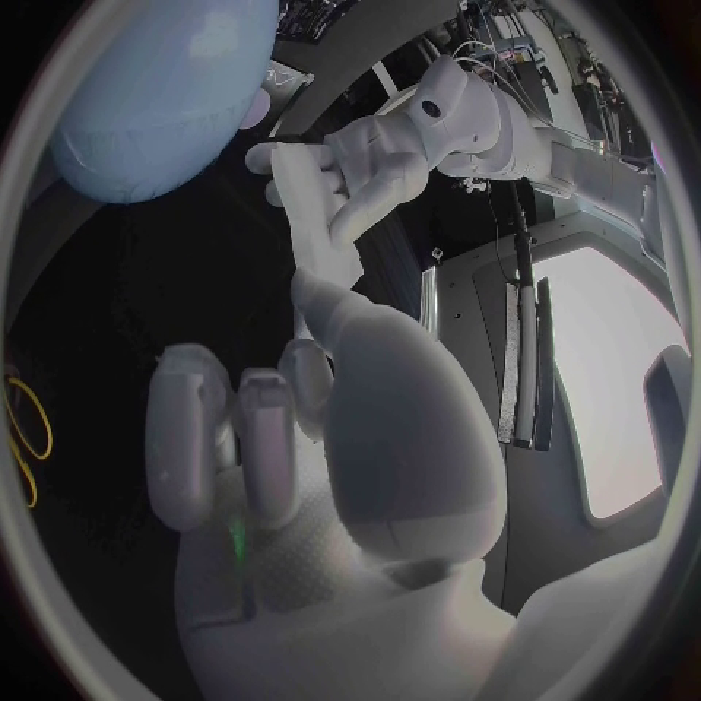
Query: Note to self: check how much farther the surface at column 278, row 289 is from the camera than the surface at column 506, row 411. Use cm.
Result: I'd say 38.2 centimetres.
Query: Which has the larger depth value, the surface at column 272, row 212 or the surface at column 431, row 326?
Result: The more distant is the surface at column 431, row 326.
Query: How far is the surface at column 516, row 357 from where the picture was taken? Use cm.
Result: 38.7 centimetres.
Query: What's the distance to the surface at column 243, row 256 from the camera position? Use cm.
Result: Looks like 63.6 centimetres.
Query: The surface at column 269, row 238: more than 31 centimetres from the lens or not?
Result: Yes.
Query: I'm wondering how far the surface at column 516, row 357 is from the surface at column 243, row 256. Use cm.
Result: Straight line: 89.6 centimetres.
